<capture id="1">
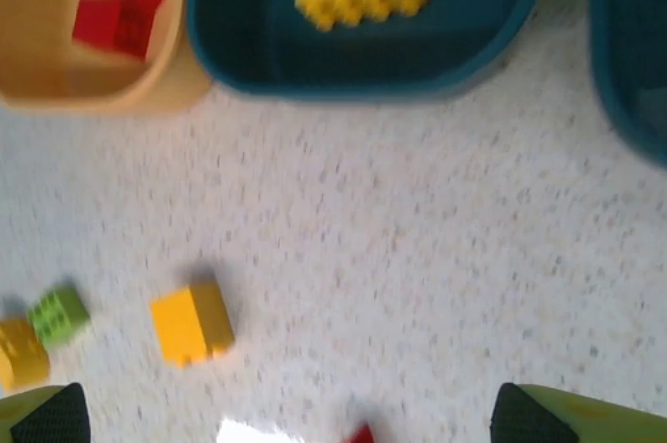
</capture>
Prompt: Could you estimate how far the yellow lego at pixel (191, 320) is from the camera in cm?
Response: The estimated depth of the yellow lego at pixel (191, 320) from the camera is 29.3 centimetres.

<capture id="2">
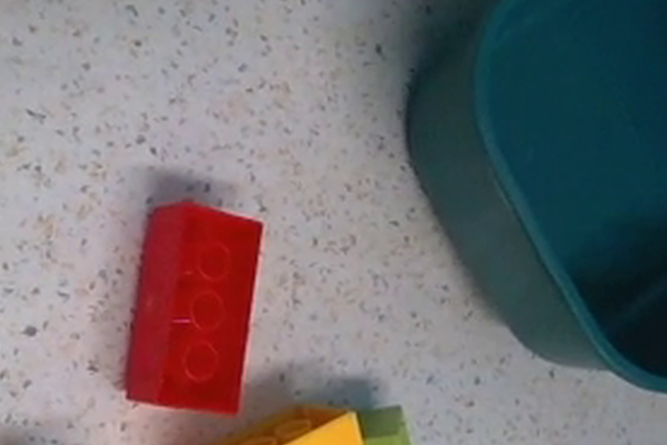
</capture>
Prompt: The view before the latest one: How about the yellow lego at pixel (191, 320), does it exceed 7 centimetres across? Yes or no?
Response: no

